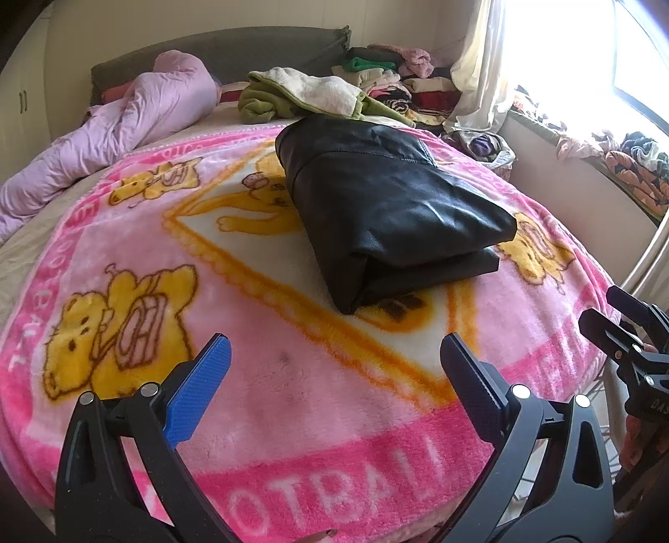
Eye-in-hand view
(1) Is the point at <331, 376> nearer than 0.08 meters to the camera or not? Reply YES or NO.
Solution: NO
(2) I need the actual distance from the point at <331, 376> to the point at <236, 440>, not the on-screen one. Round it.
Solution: Approximately 0.08 meters.
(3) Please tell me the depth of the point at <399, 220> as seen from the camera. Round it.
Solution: 0.20 meters.
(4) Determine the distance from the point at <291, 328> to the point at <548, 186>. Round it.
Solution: Roughly 1.87 meters in a straight line.
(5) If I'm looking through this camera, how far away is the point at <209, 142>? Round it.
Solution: 0.57 meters from the camera.
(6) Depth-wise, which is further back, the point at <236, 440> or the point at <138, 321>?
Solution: The point at <138, 321>, it's more distant.
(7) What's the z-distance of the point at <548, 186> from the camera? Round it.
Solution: I'd estimate 1.21 meters.
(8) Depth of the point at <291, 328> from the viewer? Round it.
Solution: It's about 0.20 meters away.
